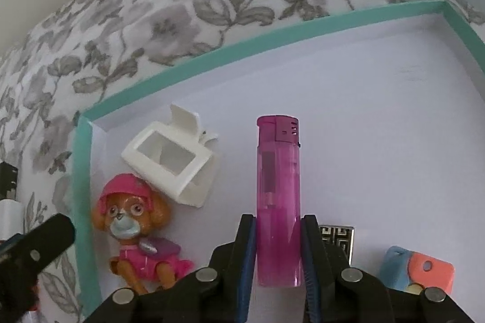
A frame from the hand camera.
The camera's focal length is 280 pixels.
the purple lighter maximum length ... 7.9 cm
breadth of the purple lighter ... 1.8 cm
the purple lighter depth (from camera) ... 12.7 cm
